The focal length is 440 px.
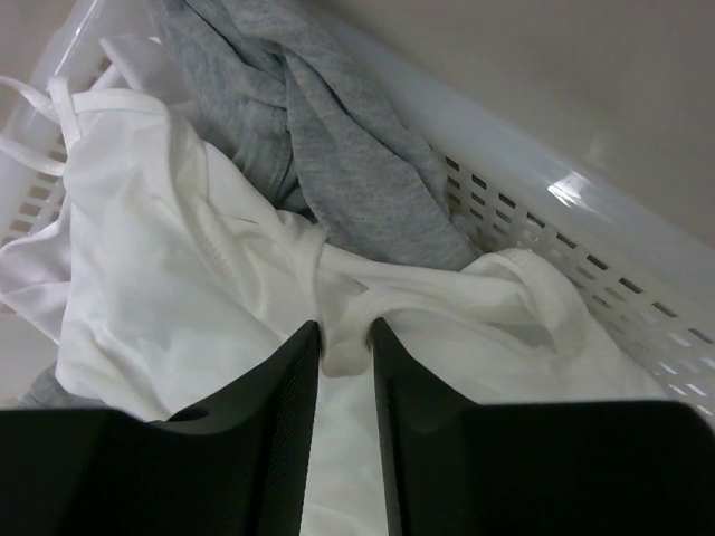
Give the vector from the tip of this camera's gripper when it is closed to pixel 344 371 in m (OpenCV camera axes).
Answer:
(-0.001, 0.018, 0.015)

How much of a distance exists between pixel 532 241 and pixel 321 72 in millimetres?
83

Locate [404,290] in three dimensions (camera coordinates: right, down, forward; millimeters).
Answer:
(15, 6, 146)

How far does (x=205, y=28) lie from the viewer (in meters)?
0.135

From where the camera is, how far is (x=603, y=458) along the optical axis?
0.102 ft

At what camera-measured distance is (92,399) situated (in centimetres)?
21.2

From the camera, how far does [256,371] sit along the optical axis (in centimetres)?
10.1

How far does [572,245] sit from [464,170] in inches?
1.54

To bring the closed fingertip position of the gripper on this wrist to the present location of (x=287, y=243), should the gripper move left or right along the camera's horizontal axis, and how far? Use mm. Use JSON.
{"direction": "left", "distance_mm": 20}

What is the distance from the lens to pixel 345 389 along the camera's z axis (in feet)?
0.636

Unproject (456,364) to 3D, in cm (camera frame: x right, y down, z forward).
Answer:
(3.4, 3.2, 15.3)

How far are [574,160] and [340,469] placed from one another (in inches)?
6.70

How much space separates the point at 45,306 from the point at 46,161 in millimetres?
79

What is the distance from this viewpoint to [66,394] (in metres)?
0.214

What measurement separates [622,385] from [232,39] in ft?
0.543

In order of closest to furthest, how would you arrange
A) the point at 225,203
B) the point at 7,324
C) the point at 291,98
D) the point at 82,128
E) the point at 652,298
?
the point at 652,298 < the point at 291,98 < the point at 225,203 < the point at 82,128 < the point at 7,324

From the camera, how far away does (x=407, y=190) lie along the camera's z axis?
0.458 feet

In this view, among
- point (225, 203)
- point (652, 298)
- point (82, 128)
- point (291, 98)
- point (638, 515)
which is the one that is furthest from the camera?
point (82, 128)

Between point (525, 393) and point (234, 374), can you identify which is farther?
point (234, 374)

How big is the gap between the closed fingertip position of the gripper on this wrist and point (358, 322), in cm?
0.5

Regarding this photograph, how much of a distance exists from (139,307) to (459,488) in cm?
17.8

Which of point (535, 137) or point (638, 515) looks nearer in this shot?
point (638, 515)

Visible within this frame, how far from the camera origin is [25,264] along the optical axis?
0.729 feet

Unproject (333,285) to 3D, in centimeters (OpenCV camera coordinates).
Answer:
(-0.9, 0.5, 15.2)

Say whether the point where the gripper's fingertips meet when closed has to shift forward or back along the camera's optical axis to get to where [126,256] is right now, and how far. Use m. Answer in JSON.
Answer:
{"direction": "forward", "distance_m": 0.026}

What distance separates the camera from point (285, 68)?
0.139 metres

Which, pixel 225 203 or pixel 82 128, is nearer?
pixel 225 203
